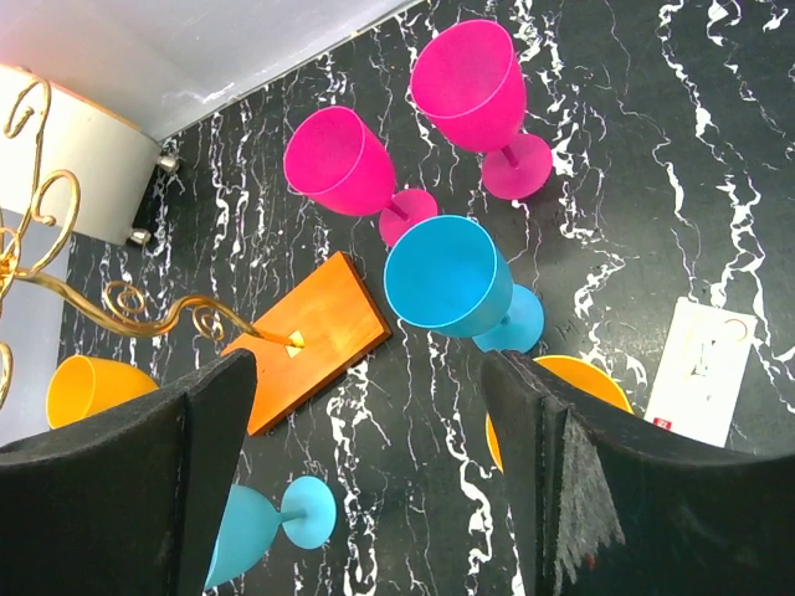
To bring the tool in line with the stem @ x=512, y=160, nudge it right.
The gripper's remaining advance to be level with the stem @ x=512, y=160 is 34.2 centimeters.
